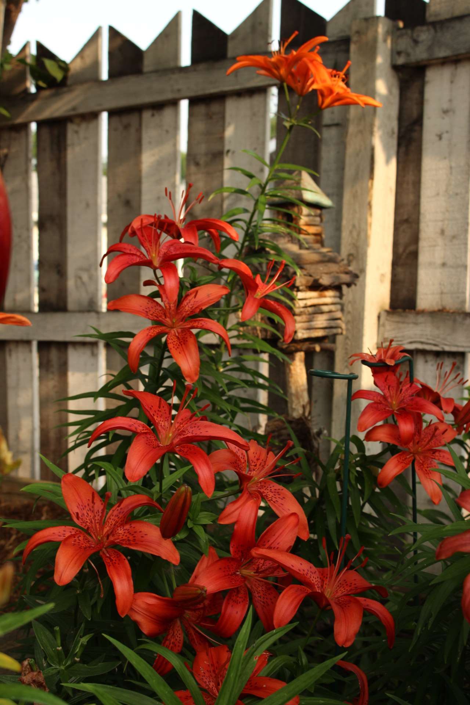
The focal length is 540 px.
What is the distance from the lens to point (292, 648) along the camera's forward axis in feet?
2.25

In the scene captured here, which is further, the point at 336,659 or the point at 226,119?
the point at 226,119

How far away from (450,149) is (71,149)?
1517 millimetres

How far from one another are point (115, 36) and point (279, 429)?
1741 mm

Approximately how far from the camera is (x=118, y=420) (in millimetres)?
562

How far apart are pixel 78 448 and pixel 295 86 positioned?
1.91 m

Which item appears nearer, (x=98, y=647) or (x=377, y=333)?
(x=98, y=647)

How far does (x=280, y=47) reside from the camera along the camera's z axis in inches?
73.5

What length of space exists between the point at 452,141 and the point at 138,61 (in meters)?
1.25

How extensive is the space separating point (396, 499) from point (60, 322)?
71.2 inches

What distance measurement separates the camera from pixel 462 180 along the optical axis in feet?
5.67

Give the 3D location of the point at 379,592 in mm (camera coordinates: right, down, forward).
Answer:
(154, 256, 579)

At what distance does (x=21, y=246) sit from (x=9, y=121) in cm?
55

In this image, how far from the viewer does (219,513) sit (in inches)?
37.9

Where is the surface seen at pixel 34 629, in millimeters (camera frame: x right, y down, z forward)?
(-189, 261, 511)

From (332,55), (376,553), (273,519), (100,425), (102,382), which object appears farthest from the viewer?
(102,382)

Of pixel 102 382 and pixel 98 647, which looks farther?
pixel 102 382

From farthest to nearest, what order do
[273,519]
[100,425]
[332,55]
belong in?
1. [332,55]
2. [273,519]
3. [100,425]

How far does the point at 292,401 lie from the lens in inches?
58.1

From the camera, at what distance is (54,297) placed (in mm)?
2408

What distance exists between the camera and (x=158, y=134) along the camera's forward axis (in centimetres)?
213

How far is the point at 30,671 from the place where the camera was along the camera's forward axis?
1.34 ft

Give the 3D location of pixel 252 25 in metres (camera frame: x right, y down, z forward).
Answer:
(0.06, -1.14, 1.90)
